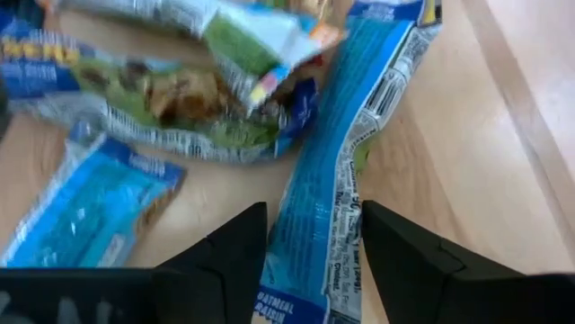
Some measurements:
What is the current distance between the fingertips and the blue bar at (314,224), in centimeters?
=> approx 1.8 cm
